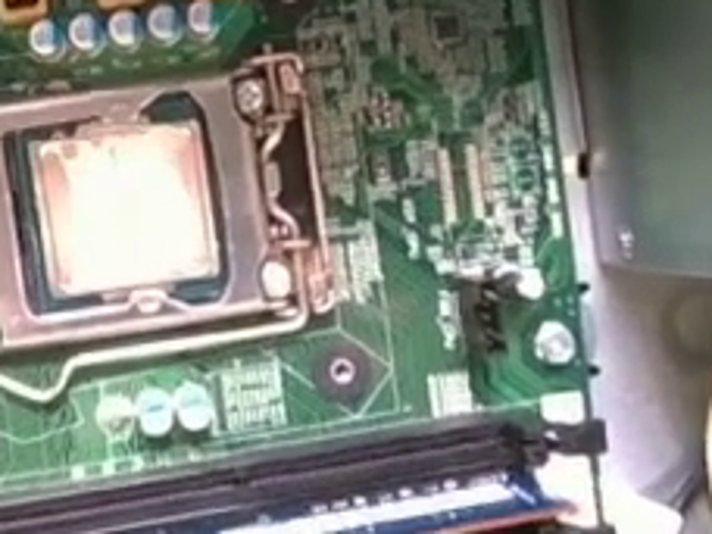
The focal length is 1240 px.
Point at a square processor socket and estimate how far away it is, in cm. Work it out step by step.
Location: (151, 207)
Edges: (105, 92), (138, 334)
Size in pixels = √((138 - 105)² + (334 - 92)²) = 244 px
Actual size ≈ 4.6 cm
Depth = focal length × actual size / size in pixels = 1240 × 4.6 / 244 = 23.4 cm
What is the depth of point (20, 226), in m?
0.233
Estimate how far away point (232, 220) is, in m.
0.236
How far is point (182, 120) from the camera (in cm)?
23.4
